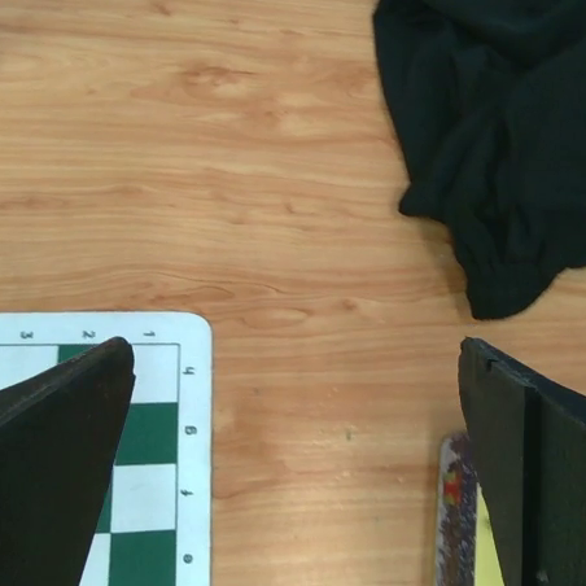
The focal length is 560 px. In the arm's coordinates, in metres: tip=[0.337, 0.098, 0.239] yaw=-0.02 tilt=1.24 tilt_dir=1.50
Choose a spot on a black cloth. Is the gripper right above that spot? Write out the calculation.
Black cloth: pixel (550, 117)
Where the gripper would land: (251, 437)
Gap right in the picture ≈ 0.171 m
Gap up in the picture ≈ 0.185 m
Picture right, in the arm's axes = (cos(yaw), sin(yaw)) = (cos(-0.02), sin(-0.02)) = (1.000, -0.020)
Picture up, in the arm's axes = (-sin(yaw), cos(yaw)) = (0.020, 1.000)
Move = gap right × picture right + gap up × picture up = 0.171 × (1.000, -0.020) + 0.185 × (0.020, 1.000) = (0.175, 0.182) m
New position = tip + move = (0.337, 0.098) + (0.175, 0.182) = (0.512, 0.280) m
Distance to move = √(0.175² + 0.182²) = 0.252 m
Lined up (within 0.02 m)? 0.252 ≥ 0.02, so no
